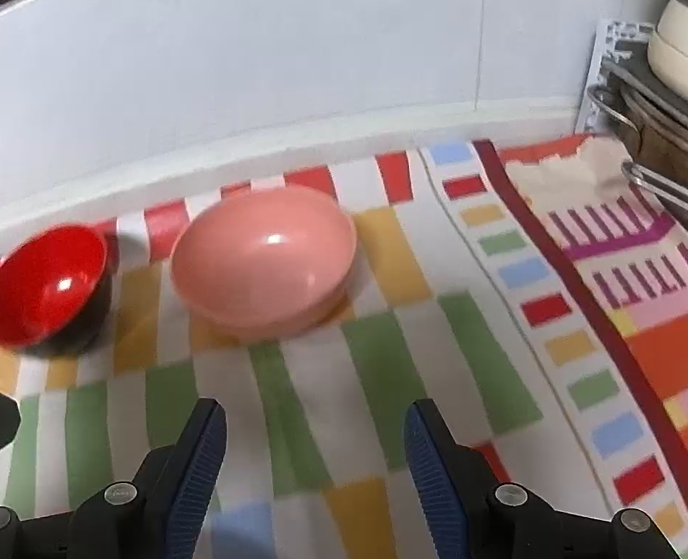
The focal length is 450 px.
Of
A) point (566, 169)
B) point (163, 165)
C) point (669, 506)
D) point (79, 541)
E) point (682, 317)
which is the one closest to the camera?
point (79, 541)

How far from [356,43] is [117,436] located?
0.36 m

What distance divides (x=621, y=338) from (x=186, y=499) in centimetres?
32.5

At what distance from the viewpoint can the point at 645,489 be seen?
0.21m

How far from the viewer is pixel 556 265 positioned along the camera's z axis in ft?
1.12

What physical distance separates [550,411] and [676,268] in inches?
8.52

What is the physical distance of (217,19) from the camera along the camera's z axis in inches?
11.95

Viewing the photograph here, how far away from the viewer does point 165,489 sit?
74 millimetres

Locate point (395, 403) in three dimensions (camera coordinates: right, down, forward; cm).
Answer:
(3.3, 7.7, 27.1)

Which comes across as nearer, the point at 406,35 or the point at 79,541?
the point at 79,541

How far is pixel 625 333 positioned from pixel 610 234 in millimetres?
114

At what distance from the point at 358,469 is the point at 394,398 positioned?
5.2 cm

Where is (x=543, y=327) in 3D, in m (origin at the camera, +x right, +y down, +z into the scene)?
(0.147, 0.035, 0.303)

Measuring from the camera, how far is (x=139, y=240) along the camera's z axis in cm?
37.2

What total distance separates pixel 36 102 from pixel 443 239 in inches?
14.81

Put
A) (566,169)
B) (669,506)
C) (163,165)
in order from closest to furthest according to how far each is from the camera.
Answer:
(669,506) → (163,165) → (566,169)

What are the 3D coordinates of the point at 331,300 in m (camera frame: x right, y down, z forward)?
(-0.008, 0.013, 0.277)

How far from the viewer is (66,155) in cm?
34.6

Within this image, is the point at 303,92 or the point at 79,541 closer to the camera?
the point at 79,541

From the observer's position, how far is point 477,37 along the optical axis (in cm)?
36.5

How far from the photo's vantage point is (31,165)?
34.0 cm

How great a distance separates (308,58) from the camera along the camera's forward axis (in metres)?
0.35

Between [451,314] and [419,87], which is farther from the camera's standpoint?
[419,87]
